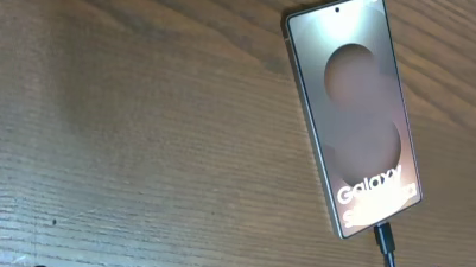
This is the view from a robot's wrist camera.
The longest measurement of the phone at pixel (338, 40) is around 16 cm.
